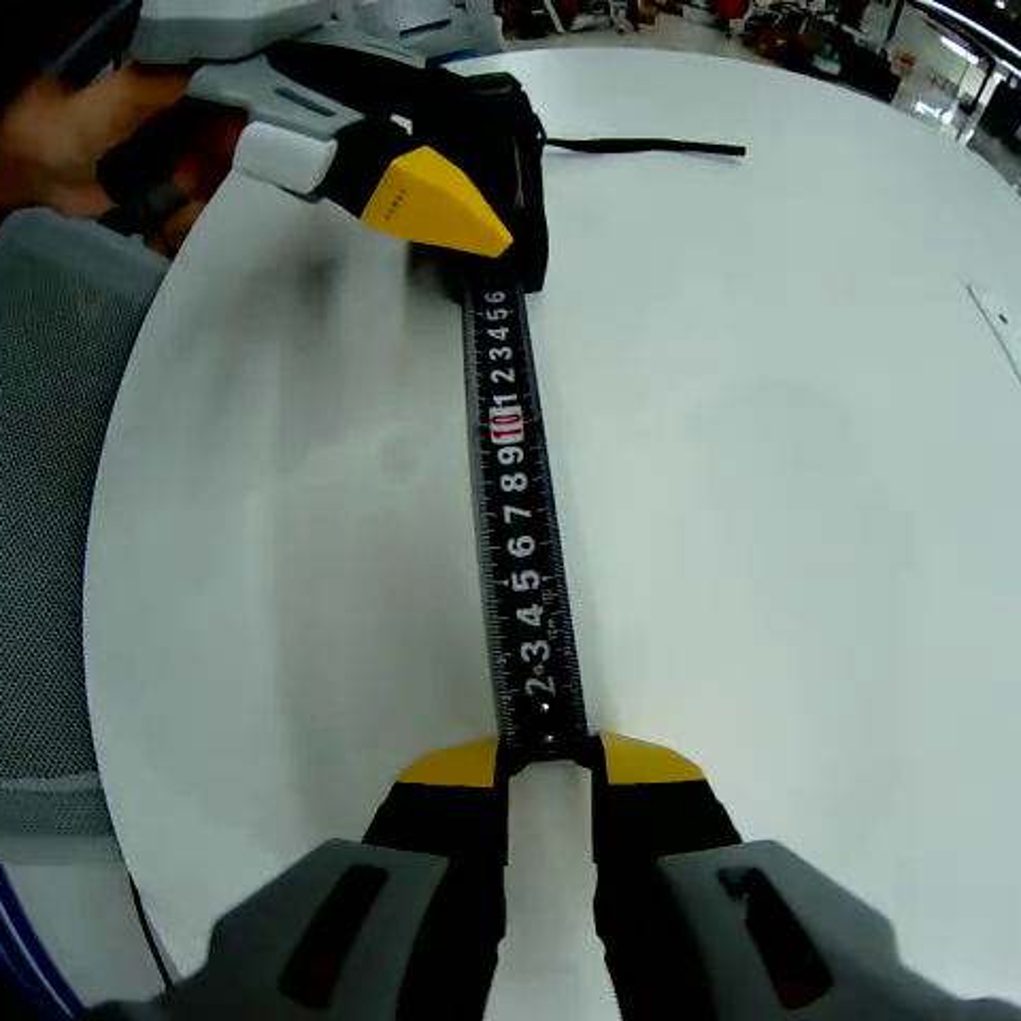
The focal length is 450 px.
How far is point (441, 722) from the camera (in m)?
0.127
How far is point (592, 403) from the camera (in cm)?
15.0
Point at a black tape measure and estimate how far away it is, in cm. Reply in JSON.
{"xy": [532, 649], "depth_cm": 11.5}
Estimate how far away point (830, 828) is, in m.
0.106
